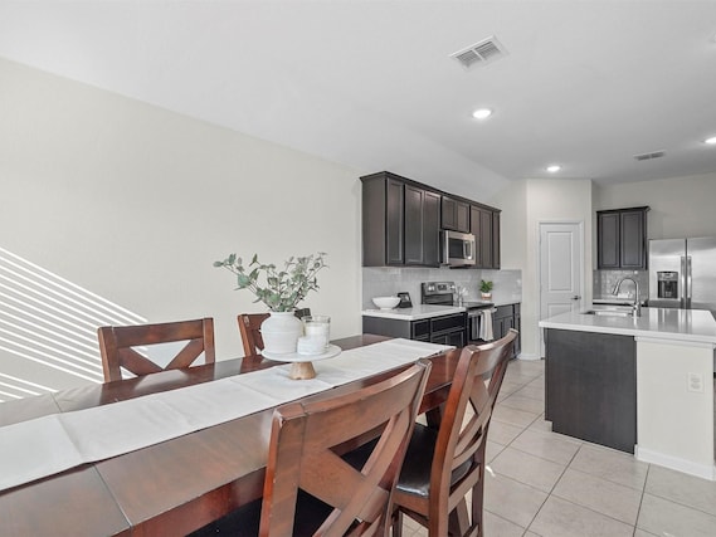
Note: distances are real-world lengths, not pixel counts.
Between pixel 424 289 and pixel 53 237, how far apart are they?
379 centimetres

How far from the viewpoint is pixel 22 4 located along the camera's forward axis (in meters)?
1.83

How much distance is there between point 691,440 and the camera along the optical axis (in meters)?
2.37

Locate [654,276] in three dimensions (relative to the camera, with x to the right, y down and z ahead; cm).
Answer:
(397, 10, 497)

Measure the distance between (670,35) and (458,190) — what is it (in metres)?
3.06

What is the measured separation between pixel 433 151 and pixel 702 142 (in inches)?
116

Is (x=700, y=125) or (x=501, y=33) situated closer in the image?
(x=501, y=33)

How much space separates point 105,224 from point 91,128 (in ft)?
1.90

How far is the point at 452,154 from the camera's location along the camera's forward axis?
14.1 feet

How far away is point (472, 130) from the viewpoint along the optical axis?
3666 millimetres

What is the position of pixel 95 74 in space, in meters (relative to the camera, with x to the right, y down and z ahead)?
(-1.56, -1.15, 2.23)

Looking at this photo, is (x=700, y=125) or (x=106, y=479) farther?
(x=700, y=125)

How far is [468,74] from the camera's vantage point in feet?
8.70

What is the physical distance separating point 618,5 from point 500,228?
13.3 ft

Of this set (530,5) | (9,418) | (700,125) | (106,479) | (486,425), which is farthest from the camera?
(700,125)

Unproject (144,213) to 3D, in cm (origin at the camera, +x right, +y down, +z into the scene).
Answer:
(-142, -37, 250)

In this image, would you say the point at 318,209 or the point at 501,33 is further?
the point at 318,209

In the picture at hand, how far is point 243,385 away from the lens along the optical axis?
4.65 ft

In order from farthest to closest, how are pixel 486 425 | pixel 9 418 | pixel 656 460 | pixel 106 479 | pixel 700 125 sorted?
1. pixel 700 125
2. pixel 656 460
3. pixel 486 425
4. pixel 9 418
5. pixel 106 479

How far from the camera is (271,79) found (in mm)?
2611

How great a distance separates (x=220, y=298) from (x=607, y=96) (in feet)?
11.3

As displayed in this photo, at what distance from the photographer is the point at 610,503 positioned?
2.05 meters

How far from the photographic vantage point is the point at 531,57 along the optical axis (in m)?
2.44
